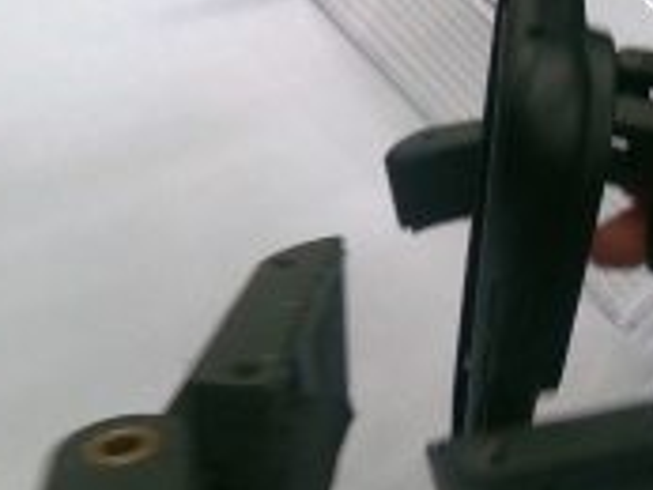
**Which would the camera see as farther away: the case @ (522,160) or the spot at (401,88)?
A) the case @ (522,160)
B) the spot at (401,88)**
B

**Which would the camera see as farther away: the spot at (424,118) or the spot at (16,250)?
A) the spot at (424,118)
B) the spot at (16,250)**
A

**Which would the camera see as farther away: the spot at (269,84) or the spot at (462,9)?
A) the spot at (269,84)
B) the spot at (462,9)**
B

**Which would the camera see as farther away: the spot at (43,209) or the spot at (277,62)?
A) the spot at (277,62)
B) the spot at (43,209)**
A

**Using depth, how far is the spot at (277,62) from the spot at (16,250)?
A) 80 mm
B) 148 mm**
B

**If I drew a straight line from the spot at (43,209) to the case @ (522,160), how long would it be?
A) 493 mm
B) 49 mm
C) 229 mm
D) 106 mm**
C

